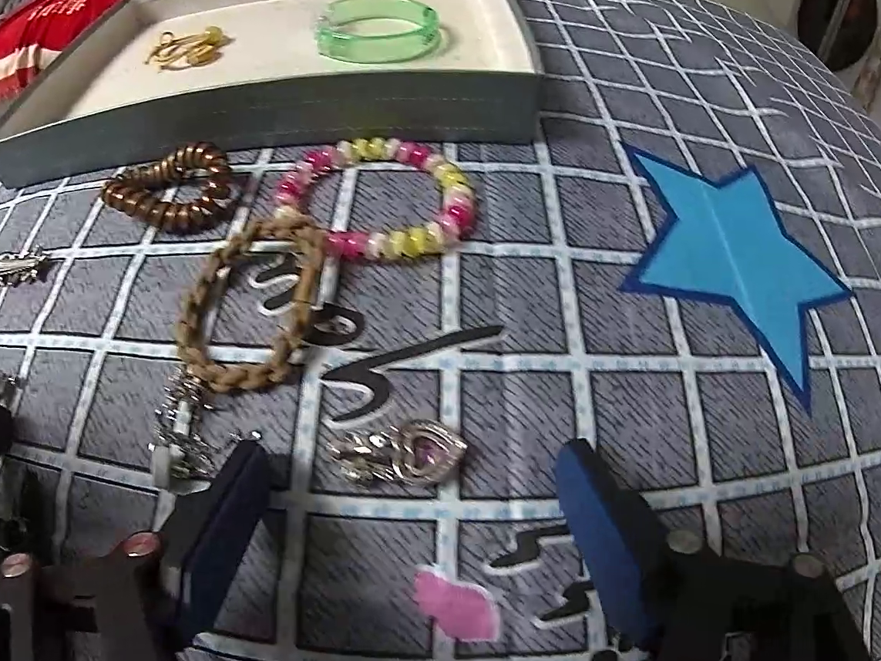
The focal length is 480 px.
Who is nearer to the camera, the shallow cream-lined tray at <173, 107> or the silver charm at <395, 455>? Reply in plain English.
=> Looking at the shallow cream-lined tray at <173, 107> and the silver charm at <395, 455>, the camera sits closer to the silver charm.
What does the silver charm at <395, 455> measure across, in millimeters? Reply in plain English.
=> The width across the silver charm at <395, 455> works out to 15 mm.
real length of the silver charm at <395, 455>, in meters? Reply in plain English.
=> Judging from the image, the silver charm at <395, 455> is about 0.04 m long.
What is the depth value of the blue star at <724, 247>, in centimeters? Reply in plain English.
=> The depth of the blue star at <724, 247> is 16 cm.
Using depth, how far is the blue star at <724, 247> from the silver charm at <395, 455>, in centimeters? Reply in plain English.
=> The distance from the blue star at <724, 247> to the silver charm at <395, 455> is 15 cm.
